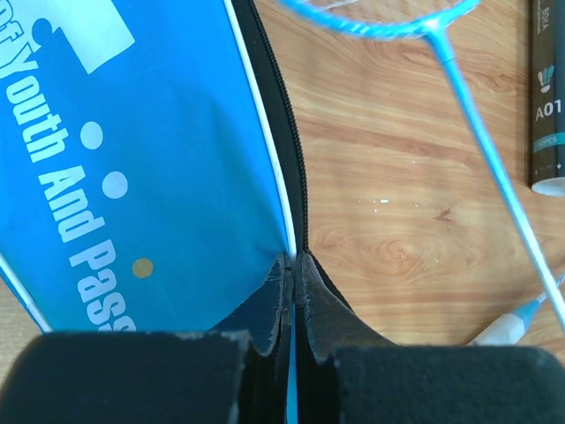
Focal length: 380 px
<question>Camera distance of the point at <16, 347> (mm)? Roughly is fine. Reply in plain English.</question>
<answer>200 mm.</answer>
<question>How far into the scene is the point at <5, 109>, counting from the camera (mm)? Roughly is fine. Reply in plain English.</question>
<answer>186 mm from the camera.</answer>
<question>Depth comparison between the point at <466, 208> and the point at <71, 200>: which is farther? Reply in plain English.</question>
<answer>The point at <466, 208> is deeper.</answer>
<question>Can you tell how far the point at <377, 64> is from the camera (mm)? Roughly is fine. Reply in plain English.</question>
<answer>I'd say 343 mm.</answer>
